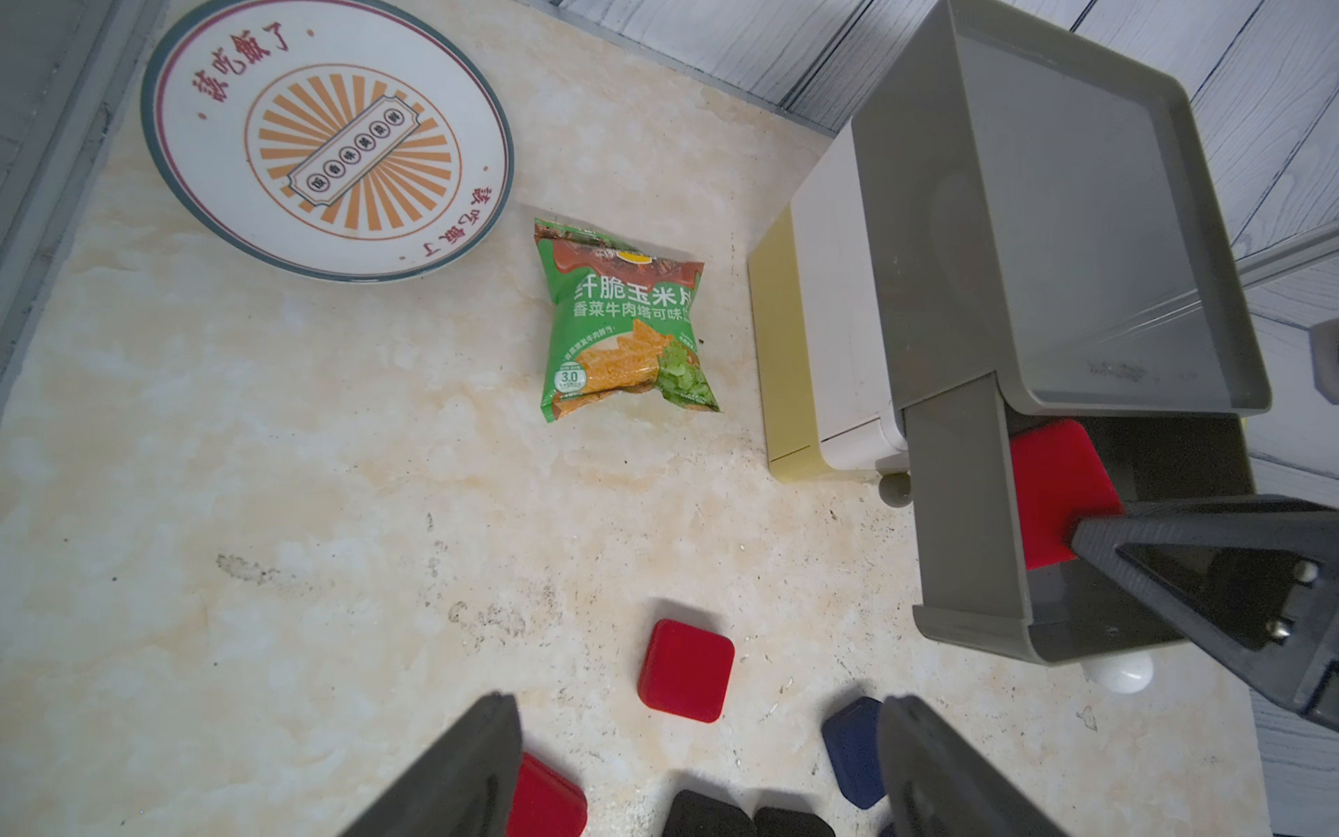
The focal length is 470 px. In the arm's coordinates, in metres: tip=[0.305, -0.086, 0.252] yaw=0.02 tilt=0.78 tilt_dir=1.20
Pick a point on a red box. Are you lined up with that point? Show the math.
Red box: pixel (690, 655)
Where the gripper would land, going straight down: (558, 608)
Gap right in the picture ≈ 0.086 m
Gap up in the picture ≈ -0.030 m
Picture right, in the arm's axes = (cos(yaw), sin(yaw)) = (cos(0.02), sin(0.02)) = (1.000, 0.020)
Picture up, in the arm's axes = (-sin(yaw), cos(yaw)) = (-0.020, 1.000)
Move = gap right × picture right + gap up × picture up = 0.086 × (1.000, 0.020) + (-0.030) × (-0.020, 1.000) = (0.087, -0.028) m
Goal = tip + move = (0.305, -0.086) + (0.087, -0.028) = (0.392, -0.114) m
Distance to move = √(0.087² + (-0.028)²) = 0.091 m
Lined up (within 0.02 m)? 0.091 ≥ 0.02, so no
